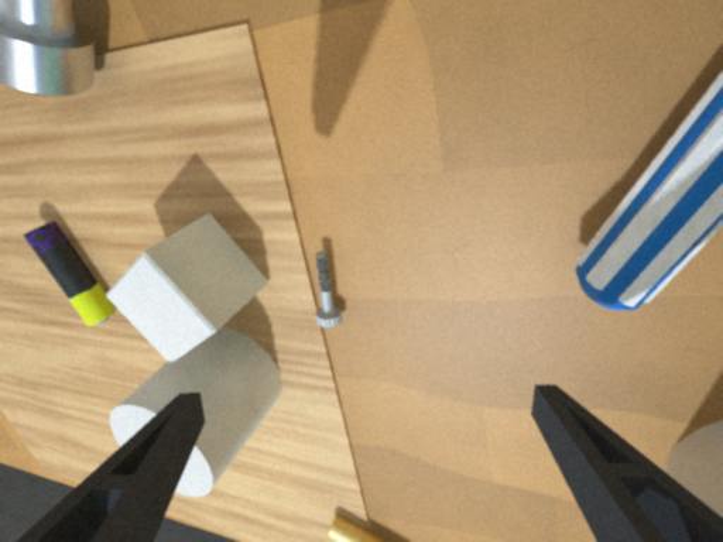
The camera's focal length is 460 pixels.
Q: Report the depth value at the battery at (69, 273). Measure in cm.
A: About 21.1 cm
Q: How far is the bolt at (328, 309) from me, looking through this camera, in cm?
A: About 16.9 cm
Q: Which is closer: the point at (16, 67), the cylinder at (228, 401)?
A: The point at (16, 67)
